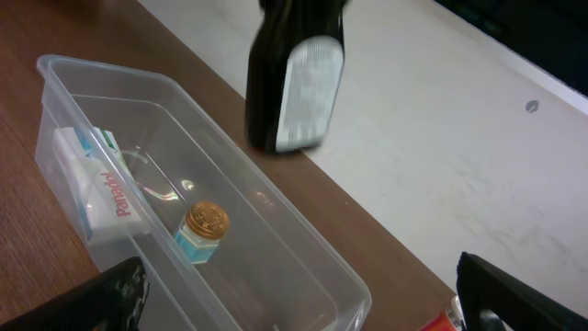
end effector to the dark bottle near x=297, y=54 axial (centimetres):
8
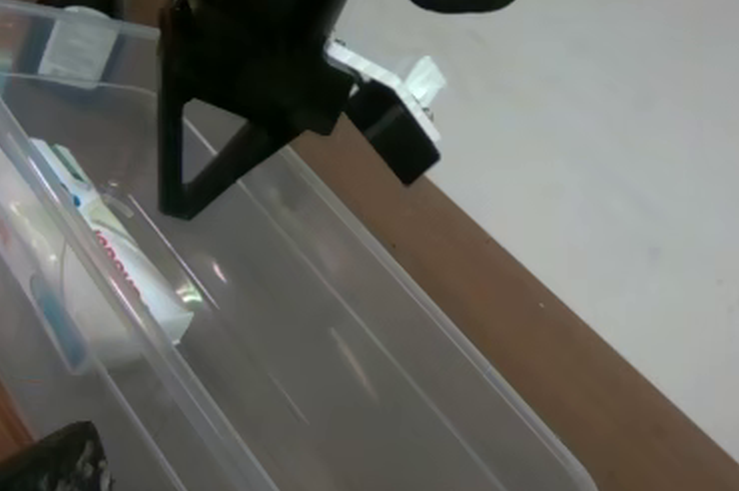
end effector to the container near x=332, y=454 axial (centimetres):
17
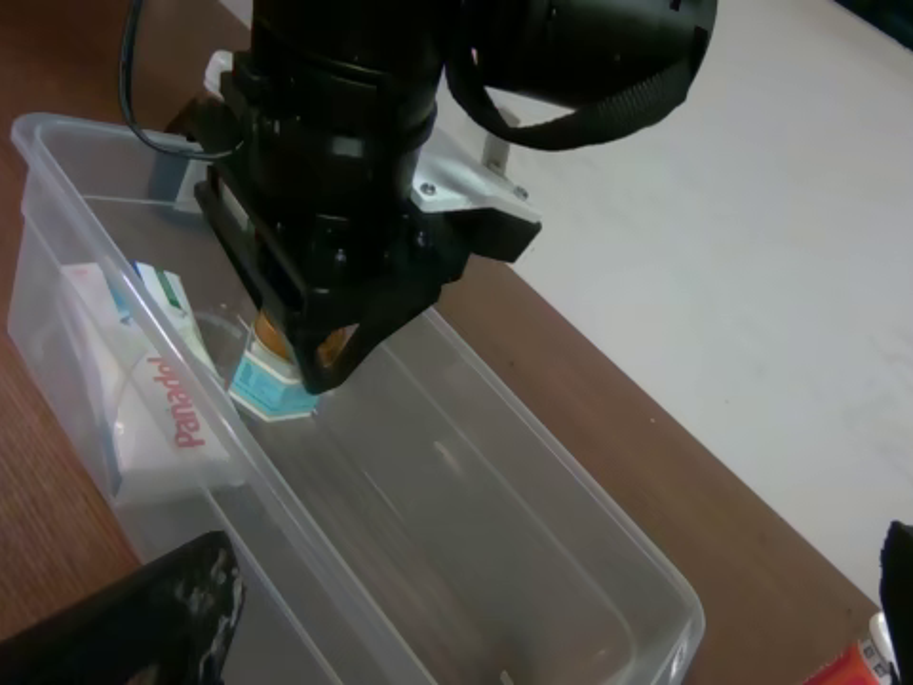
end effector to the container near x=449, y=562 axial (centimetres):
17
